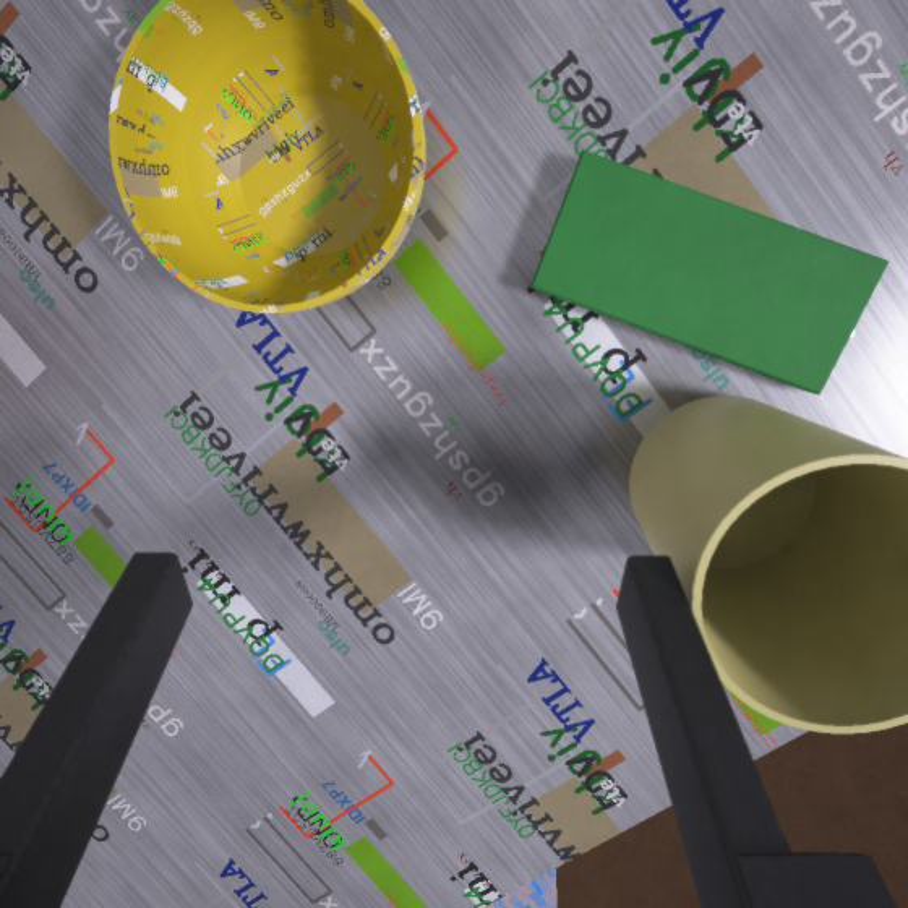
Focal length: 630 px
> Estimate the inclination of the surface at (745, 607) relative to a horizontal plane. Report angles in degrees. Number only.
90
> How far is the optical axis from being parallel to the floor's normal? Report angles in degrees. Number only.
14
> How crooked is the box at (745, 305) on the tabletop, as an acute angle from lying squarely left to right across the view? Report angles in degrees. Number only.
20
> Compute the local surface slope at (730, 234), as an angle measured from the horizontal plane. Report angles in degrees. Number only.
0
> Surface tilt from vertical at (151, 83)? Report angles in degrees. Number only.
9
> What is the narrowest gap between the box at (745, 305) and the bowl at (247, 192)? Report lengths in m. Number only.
0.044
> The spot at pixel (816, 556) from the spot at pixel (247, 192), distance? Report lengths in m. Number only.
0.228
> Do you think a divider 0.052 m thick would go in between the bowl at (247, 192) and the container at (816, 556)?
Yes
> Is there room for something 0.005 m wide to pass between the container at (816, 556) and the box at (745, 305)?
Yes
